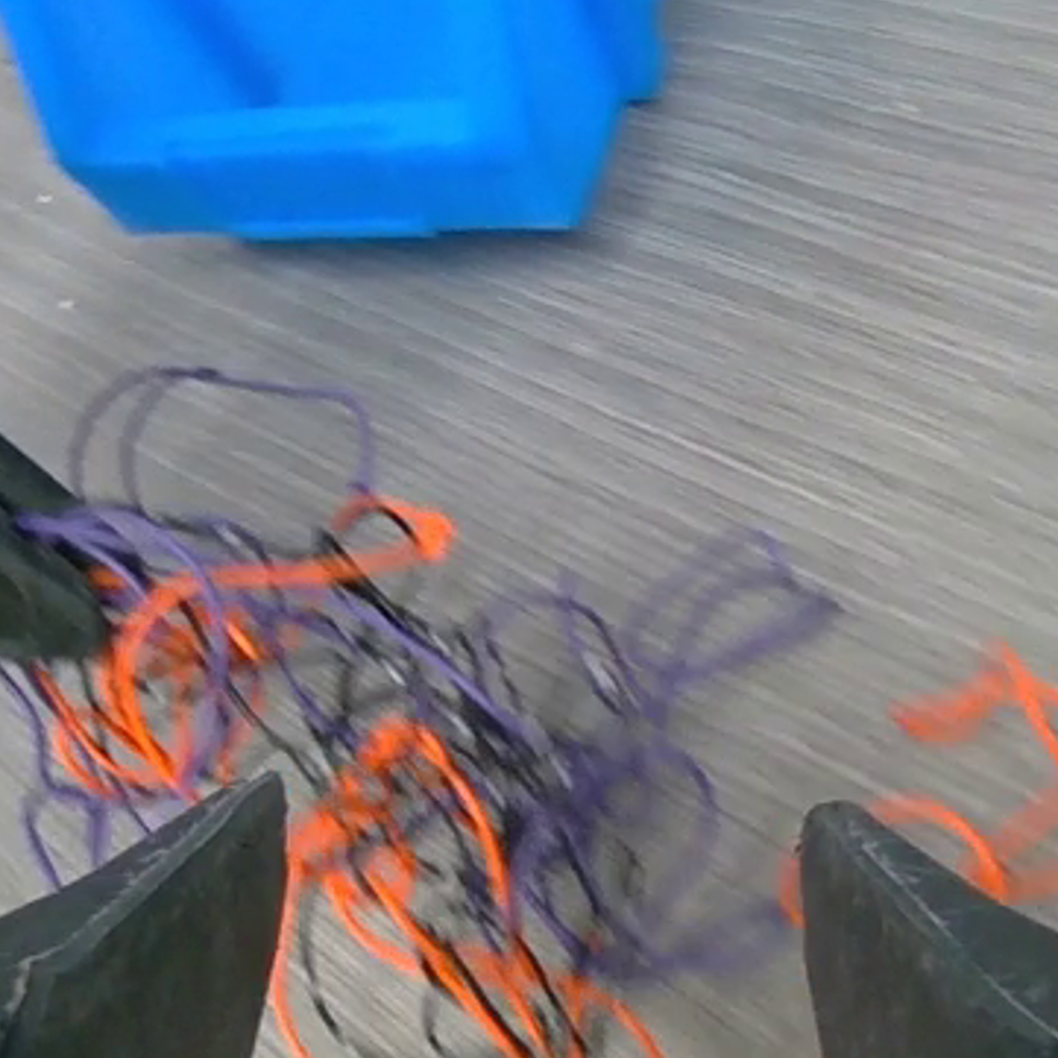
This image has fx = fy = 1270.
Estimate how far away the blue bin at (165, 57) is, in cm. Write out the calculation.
Actual size: about 15.9 cm
Edges: (36, 104), (625, 104)
Size in the image = 625 - 36 = 589 px
Distance = focal length * actual size / size in the image = 1270 * 15.9 / 589 = 34.3 cm
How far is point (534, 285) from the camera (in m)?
0.34
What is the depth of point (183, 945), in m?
0.11
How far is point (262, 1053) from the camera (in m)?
0.29
